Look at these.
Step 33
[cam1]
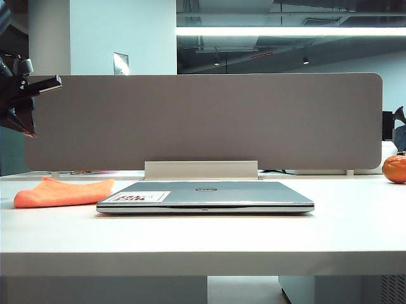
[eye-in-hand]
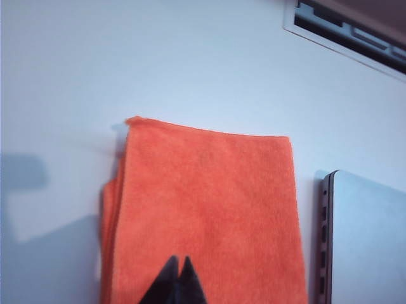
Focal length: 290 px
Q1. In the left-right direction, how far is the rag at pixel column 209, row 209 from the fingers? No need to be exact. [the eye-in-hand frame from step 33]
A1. right by 9 mm

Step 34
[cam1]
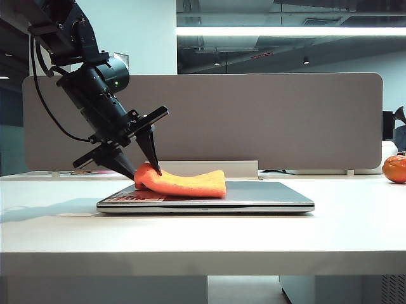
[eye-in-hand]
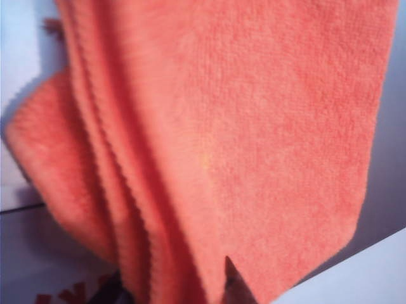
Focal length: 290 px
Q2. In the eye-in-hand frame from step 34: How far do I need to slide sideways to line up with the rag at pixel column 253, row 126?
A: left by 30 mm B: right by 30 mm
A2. B

